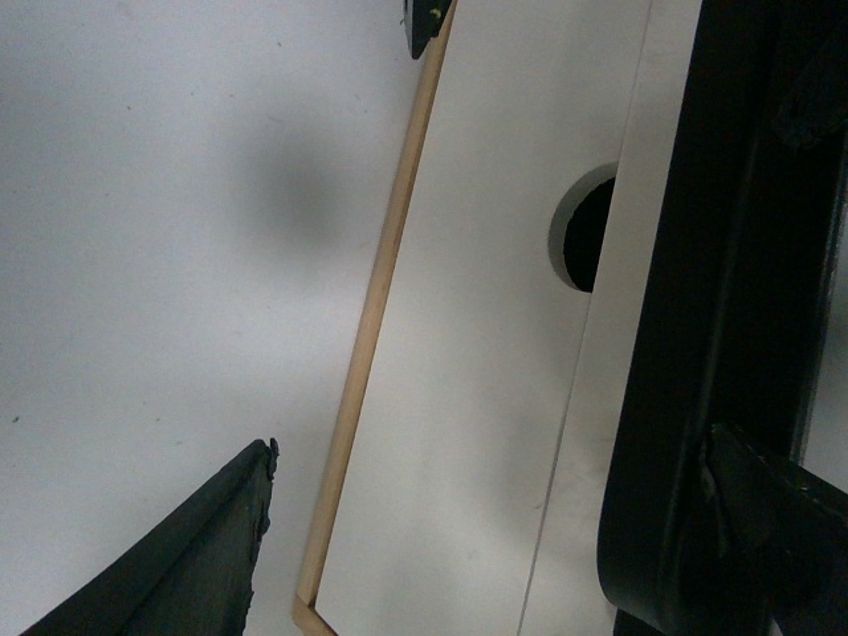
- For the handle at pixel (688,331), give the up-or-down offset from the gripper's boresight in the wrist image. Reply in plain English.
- Go 0.022m up.
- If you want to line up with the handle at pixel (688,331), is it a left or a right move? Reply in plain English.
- It's right for the handle at pixel (688,331).
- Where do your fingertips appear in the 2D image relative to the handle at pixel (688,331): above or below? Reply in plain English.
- The fingertips appear below the handle at pixel (688,331) in the 2D image.
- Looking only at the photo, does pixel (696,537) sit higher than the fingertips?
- No.
